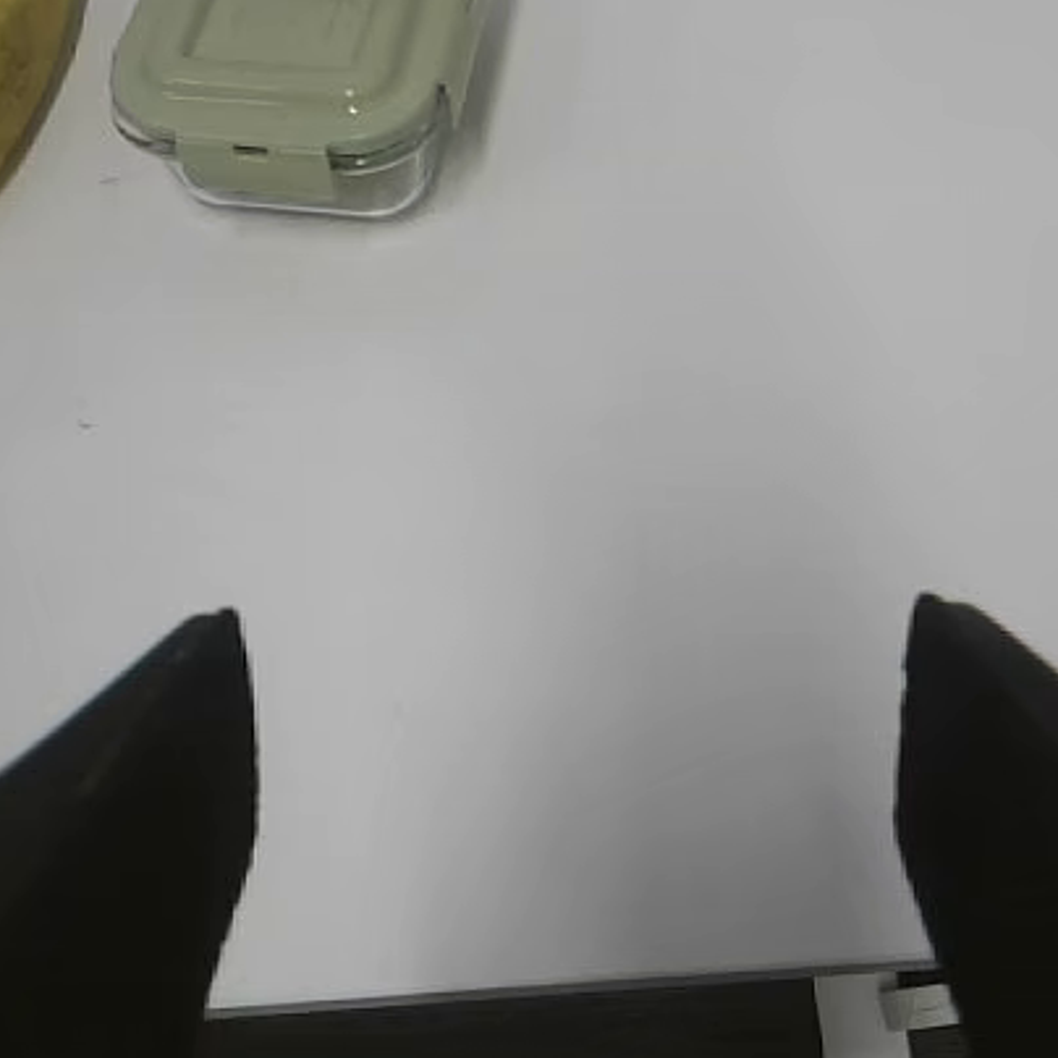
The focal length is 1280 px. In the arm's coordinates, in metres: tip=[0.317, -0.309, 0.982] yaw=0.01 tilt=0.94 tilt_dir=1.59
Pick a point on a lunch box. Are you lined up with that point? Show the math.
Lunch box: at (310, 22)
Where the gripper would land, going straight down: (580, 980)
Offset right in the image ≈ -0.076 m
Offset up in the image ≈ 0.265 m
Image right, in the arm's axes = (cos(yaw), sin(yaw)) = (cos(0.01), sin(0.01)) = (1.000, 0.010)
Image up, in the arm's axes = (-sin(yaw), cos(yaw)) = (-0.010, 1.000)
Move = offset right × image right + offset up × image up = -0.076 × (1.000, 0.010) + 0.265 × (-0.010, 1.000) = (-0.079, 0.264) m
Goal = tip + move = (0.317, -0.309) + (-0.079, 0.264) = (0.238, -0.045) m
Length of the move = √((-0.079)² + 0.264²) = 0.276 m
Lined up (within 0.02 m)? 0.276 ≥ 0.02, so no
